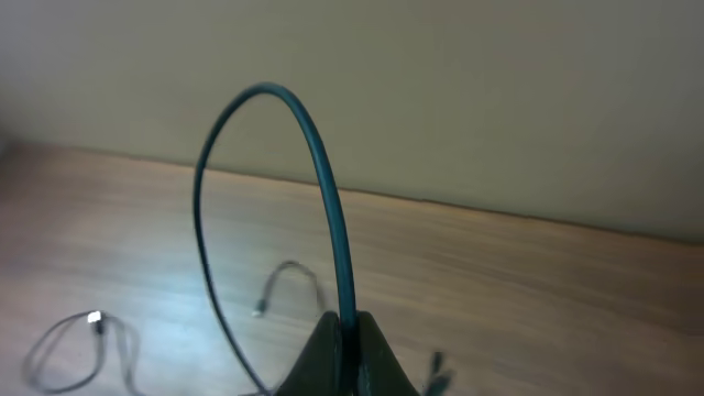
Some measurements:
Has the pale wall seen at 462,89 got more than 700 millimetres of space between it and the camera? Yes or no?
No

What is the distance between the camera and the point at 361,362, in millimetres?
About 66 millimetres from the camera.

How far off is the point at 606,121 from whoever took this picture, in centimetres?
Estimated at 40.3 centimetres.

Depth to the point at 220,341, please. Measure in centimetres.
I'd say 50.1 centimetres.

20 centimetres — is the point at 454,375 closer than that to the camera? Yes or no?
No

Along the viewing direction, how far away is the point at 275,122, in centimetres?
Somewhere near 55.2 centimetres.

